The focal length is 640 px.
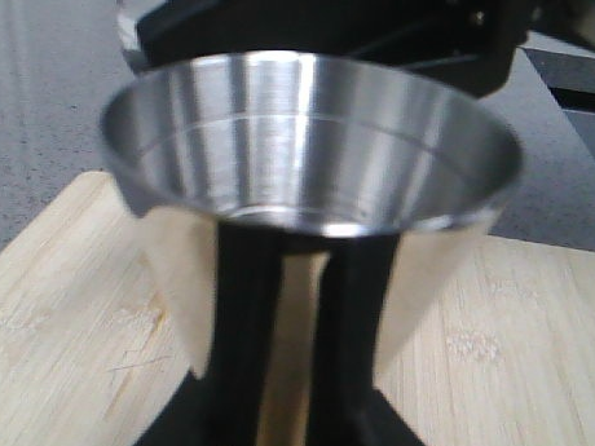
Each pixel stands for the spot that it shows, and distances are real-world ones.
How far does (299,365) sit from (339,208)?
30 mm

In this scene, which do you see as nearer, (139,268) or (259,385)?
(259,385)

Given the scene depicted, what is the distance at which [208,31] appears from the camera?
4.43 inches

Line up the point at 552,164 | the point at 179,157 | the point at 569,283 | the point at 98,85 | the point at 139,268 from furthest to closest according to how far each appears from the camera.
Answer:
the point at 98,85, the point at 552,164, the point at 569,283, the point at 139,268, the point at 179,157

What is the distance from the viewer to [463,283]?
27.3cm

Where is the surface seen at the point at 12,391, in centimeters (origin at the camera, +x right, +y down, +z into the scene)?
(-8.7, 5.1, 19.4)

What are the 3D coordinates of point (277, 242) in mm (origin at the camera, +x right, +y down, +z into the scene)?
(-2, 2, 55)

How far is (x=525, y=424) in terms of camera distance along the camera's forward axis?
0.21 m

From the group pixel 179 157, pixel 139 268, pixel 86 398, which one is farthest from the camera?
pixel 139 268

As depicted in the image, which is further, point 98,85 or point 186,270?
point 98,85

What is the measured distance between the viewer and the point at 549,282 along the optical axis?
282 mm

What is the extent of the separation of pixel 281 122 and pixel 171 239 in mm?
37

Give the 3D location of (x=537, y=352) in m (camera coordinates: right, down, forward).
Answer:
(0.089, 0.048, 0.240)

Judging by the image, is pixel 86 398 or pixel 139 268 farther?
pixel 139 268

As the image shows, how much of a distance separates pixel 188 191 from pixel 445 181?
3.5cm

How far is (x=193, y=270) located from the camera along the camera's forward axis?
0.207 feet

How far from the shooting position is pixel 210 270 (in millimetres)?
61

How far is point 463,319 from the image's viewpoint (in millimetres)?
252

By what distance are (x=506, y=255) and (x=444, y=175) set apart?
0.22 meters

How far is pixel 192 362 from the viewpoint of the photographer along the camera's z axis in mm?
83

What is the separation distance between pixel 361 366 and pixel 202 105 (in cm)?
4.2

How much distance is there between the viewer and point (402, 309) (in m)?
0.07

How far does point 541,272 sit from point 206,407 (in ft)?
0.76
